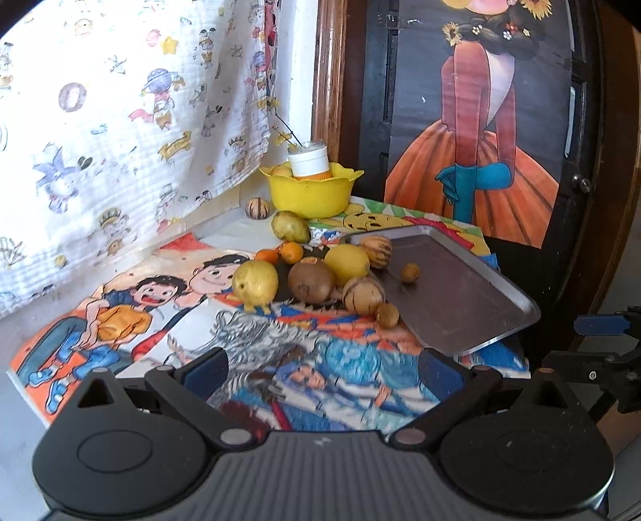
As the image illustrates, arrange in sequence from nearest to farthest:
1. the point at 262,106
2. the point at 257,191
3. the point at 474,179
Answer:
the point at 262,106, the point at 257,191, the point at 474,179

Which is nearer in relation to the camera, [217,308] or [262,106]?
[217,308]

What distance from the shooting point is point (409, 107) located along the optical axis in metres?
0.776

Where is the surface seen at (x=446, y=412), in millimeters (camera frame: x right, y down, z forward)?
(32, 35, 67)

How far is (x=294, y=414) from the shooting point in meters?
0.211

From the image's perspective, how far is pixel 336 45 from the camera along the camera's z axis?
564 millimetres

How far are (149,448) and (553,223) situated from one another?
3.700 feet

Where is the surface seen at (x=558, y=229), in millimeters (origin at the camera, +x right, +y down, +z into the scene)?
(817, -171, 780)

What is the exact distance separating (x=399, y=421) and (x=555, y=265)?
1.014 metres

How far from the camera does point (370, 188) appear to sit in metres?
0.947

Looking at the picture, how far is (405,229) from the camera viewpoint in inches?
21.05

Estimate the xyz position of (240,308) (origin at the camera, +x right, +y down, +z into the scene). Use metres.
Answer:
(-0.096, 0.035, 0.336)

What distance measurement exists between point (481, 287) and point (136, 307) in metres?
0.473

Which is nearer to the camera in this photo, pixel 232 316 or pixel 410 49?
pixel 232 316

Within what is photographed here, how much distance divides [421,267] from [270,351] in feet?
0.896

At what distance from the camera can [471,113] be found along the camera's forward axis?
0.722 m

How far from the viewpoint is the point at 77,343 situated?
23.9 centimetres

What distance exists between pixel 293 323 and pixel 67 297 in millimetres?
298

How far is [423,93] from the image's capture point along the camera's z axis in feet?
2.428

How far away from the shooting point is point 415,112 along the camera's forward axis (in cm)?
77.8

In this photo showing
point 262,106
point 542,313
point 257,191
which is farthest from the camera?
point 542,313

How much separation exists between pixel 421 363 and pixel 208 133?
1.593ft

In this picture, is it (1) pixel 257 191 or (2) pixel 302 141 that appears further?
(2) pixel 302 141
